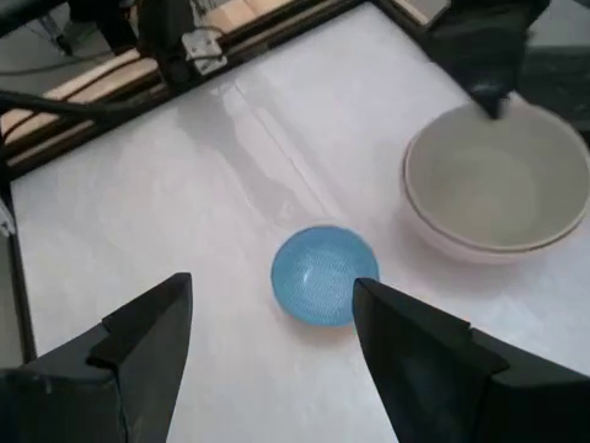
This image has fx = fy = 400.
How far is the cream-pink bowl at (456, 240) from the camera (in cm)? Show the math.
Real size ≈ 18.6 cm
Opposite edges: (414, 217), (582, 139)
Apparent size = √((582 - 414)² + (217 - 139)²) = 185 px
Depth = focal length × real size / apparent size = 400 × 18.6 / 185 = 40.2 cm
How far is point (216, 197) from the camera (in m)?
0.619
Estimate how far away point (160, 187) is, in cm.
65.4
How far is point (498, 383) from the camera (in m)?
0.055
